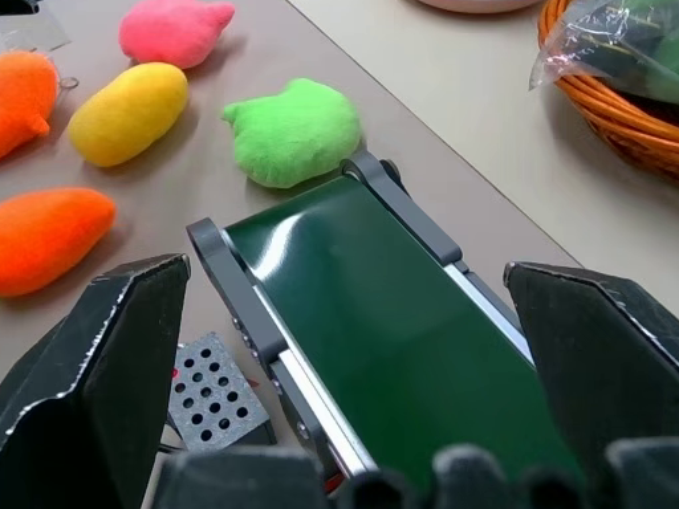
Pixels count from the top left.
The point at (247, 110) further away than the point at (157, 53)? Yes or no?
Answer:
no
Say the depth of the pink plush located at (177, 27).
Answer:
The pink plush located at (177, 27) lies at roughly 44.2 centimetres from the camera.
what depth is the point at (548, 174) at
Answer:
The camera is separated from the point at (548, 174) by 38.6 centimetres.
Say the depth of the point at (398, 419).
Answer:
Seen from the camera, the point at (398, 419) lies at a depth of 21.2 centimetres.
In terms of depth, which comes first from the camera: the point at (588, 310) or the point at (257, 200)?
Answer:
The point at (588, 310) and the point at (257, 200) differ in depth, and the closer of them is the point at (588, 310).
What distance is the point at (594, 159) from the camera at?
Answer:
The point at (594, 159) is at a depth of 39.4 centimetres.
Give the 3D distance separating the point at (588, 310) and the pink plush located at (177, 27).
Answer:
The direct distance between the point at (588, 310) and the pink plush located at (177, 27) works out to 45.3 centimetres.
